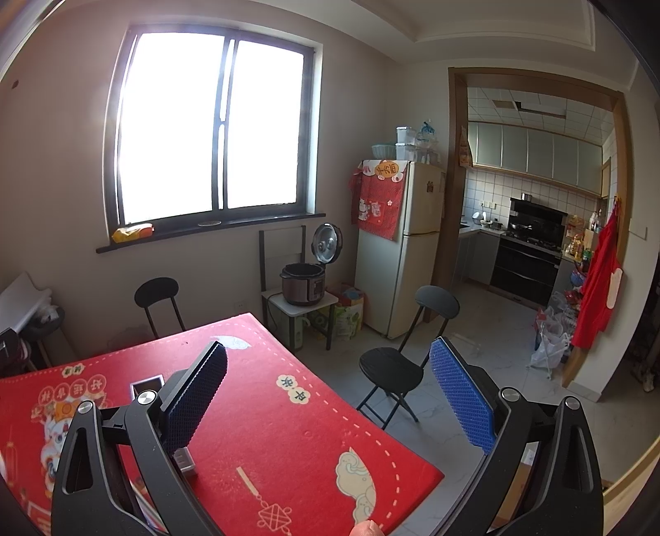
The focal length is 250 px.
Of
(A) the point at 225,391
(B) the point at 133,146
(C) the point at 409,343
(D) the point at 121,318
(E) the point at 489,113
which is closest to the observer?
(A) the point at 225,391

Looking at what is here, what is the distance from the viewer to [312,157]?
1763 millimetres

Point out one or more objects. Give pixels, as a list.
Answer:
- tray [144, 386]

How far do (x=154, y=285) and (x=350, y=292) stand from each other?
1457 mm

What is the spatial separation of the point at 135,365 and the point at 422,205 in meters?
1.811

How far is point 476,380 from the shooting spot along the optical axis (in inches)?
3.17

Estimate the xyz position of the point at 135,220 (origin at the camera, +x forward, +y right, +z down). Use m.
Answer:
(1.179, -1.118, -0.318)

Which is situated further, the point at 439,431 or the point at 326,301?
the point at 326,301

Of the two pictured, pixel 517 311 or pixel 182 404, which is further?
pixel 517 311

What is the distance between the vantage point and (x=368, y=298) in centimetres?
206.9

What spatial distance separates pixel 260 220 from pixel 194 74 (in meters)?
1.106

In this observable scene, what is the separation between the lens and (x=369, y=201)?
6.048ft

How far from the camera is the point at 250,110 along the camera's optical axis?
141.1cm

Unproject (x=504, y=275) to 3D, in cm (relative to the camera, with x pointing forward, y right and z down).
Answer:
(274.0, 234.7, 0.8)

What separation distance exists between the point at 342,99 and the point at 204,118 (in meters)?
1.071

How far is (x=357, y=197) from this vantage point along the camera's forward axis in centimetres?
193.3

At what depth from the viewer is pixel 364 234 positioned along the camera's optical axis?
1.967 m

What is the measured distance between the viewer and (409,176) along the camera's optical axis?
5.003ft
